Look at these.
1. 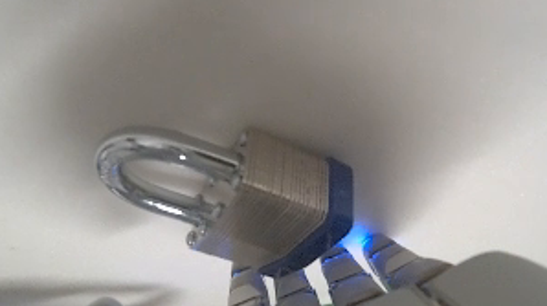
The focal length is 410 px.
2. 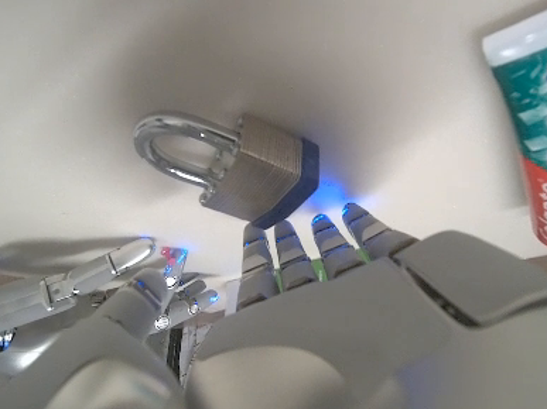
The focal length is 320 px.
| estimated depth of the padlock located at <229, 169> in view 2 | 0.120 m |
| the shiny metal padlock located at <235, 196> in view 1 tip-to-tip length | 0.070 m |
